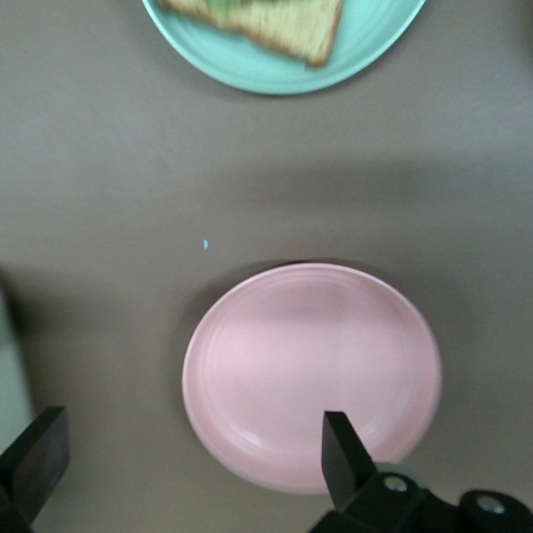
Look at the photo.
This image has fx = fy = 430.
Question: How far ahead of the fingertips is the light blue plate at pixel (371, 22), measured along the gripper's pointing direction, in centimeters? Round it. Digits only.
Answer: 14

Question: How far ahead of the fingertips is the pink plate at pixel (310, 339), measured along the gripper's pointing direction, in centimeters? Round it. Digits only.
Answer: 19

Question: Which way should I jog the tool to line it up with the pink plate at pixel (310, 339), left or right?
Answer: right

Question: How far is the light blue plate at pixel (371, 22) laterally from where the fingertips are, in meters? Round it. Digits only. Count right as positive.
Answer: 0.11

